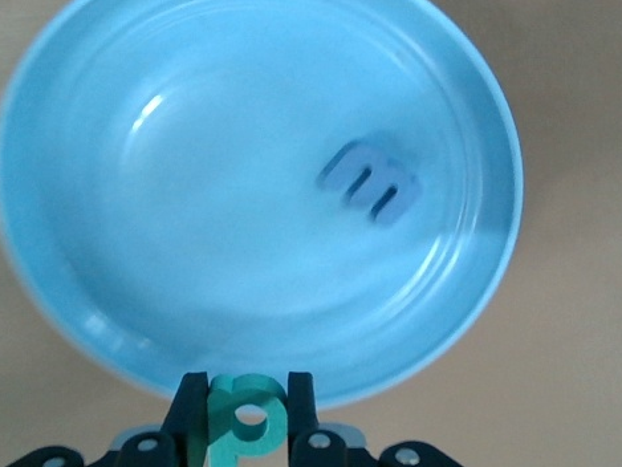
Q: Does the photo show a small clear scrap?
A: No.
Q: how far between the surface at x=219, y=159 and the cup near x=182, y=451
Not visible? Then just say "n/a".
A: n/a
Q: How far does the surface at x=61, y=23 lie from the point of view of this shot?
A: 15.3cm.
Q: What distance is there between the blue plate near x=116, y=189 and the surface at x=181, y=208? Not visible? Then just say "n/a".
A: 2.8cm.
